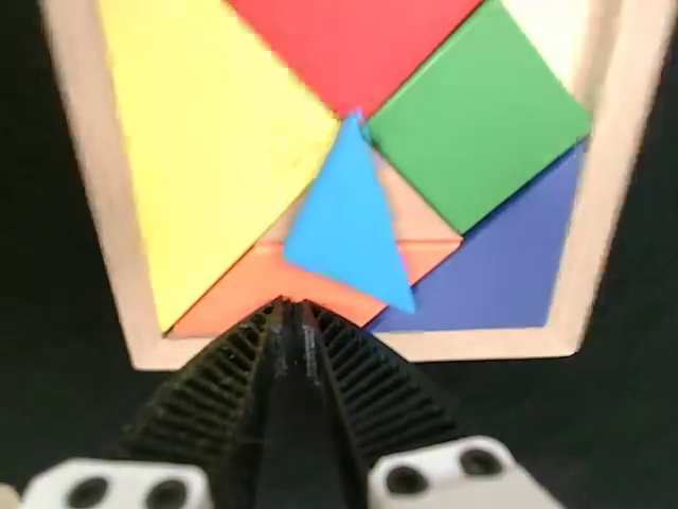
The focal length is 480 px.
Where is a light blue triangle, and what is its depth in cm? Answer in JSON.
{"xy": [344, 223], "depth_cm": 10.9}
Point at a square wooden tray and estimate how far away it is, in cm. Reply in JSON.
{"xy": [94, 202], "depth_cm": 10.9}
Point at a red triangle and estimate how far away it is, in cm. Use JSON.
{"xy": [349, 42], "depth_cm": 9.6}
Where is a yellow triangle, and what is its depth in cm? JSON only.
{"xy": [212, 137], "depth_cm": 10.4}
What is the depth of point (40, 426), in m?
0.147
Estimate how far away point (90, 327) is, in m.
0.131
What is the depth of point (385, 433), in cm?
8.5
